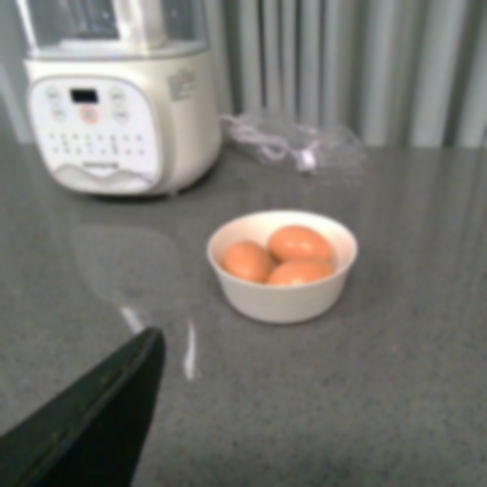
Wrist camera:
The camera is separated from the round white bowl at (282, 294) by 11 inches.
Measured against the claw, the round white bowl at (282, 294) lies left.
